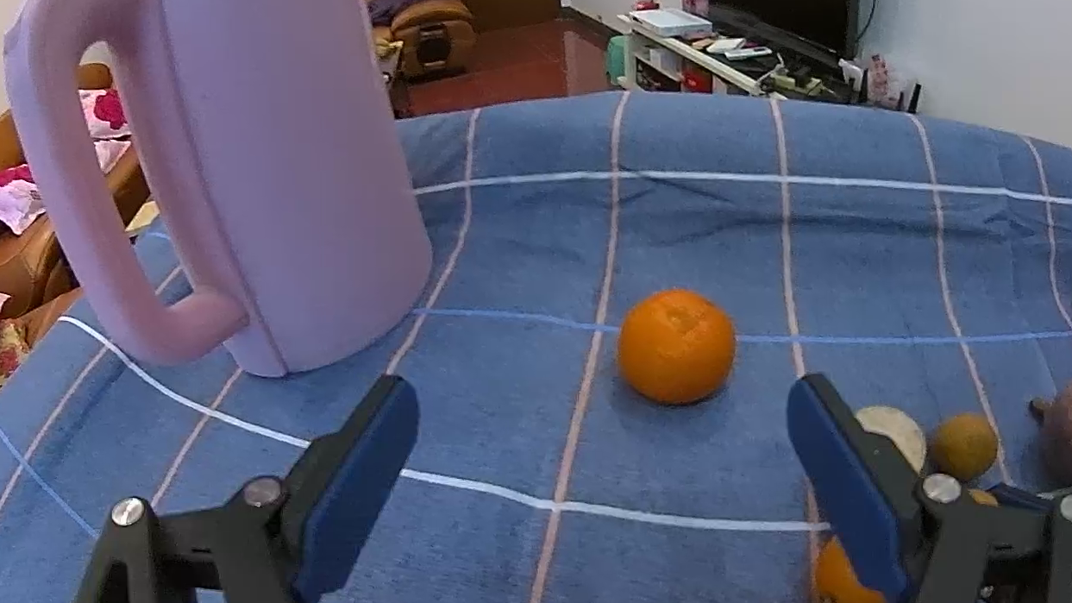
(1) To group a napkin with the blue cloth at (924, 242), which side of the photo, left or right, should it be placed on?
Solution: right
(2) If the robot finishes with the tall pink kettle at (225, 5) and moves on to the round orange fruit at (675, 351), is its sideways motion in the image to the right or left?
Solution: right
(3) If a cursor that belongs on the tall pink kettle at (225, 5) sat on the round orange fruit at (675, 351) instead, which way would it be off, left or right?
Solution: right
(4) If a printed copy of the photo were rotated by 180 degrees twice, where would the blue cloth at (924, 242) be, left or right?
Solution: right
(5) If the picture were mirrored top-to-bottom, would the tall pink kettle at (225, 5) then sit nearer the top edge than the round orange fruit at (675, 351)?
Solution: no
